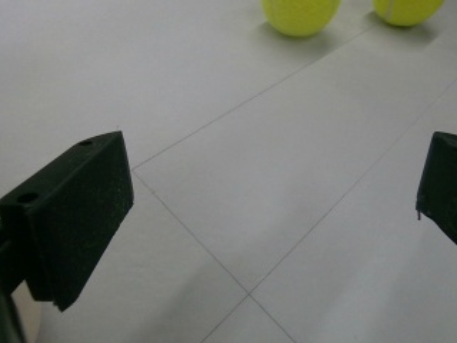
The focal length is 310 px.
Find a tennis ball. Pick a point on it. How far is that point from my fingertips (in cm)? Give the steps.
Where the fingertips would meet: at (269, 158), depth ≈ 10.8 cm
Tennis ball: at (299, 17), depth ≈ 23.8 cm
Ahead = object depth - fingertip depth = 23.8 - 10.8 = 13.0 cm
Right of the fingertips ≈ 2.9 cm
Down from the fingertips ≈ -11.4 cm
Total distance = √(ahead² + right² + down²) = √(13.0² + 2.9² + (-11.4)²) = 17.5 cm
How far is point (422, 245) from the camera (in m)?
0.155
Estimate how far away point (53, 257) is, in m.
0.063
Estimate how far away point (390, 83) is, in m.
0.242
